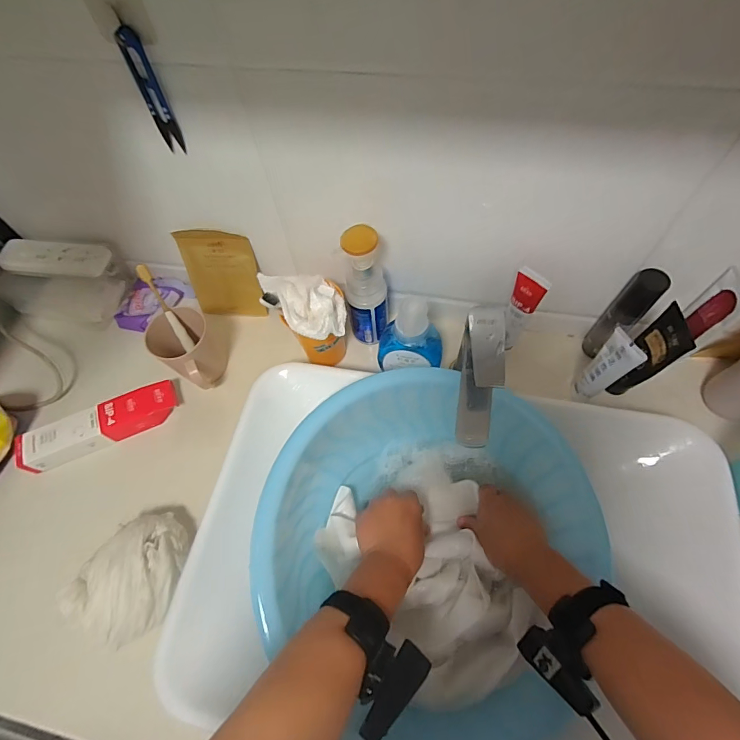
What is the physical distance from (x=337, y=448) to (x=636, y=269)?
423mm

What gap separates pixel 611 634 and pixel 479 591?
0.424 feet

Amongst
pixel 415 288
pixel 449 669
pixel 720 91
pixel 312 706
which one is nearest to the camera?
pixel 312 706

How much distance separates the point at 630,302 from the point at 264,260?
49.9 cm

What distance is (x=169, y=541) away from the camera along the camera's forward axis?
471 millimetres

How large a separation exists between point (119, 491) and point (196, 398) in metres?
0.20

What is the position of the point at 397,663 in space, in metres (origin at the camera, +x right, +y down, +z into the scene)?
(0.023, 0.247, 0.338)

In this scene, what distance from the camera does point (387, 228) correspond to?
59.1 centimetres

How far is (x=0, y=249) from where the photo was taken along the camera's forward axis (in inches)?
25.09

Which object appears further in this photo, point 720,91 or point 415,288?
point 415,288

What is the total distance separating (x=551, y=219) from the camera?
0.53 meters

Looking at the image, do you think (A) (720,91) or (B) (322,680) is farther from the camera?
(A) (720,91)

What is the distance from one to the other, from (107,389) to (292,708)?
562mm

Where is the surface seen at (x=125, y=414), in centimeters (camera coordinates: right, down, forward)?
(-34.7, 6.2, 57.0)

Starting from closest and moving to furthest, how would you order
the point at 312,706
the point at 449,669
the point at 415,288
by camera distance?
the point at 312,706
the point at 449,669
the point at 415,288

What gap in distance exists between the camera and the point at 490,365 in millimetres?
435

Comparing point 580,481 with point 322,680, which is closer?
point 322,680

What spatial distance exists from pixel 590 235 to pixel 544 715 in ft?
1.73

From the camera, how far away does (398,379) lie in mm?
479

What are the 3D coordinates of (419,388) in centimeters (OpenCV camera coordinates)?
(6.0, 2.3, 48.8)

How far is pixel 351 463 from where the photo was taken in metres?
0.54

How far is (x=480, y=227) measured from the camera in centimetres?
57.2

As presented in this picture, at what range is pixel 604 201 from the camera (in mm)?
474
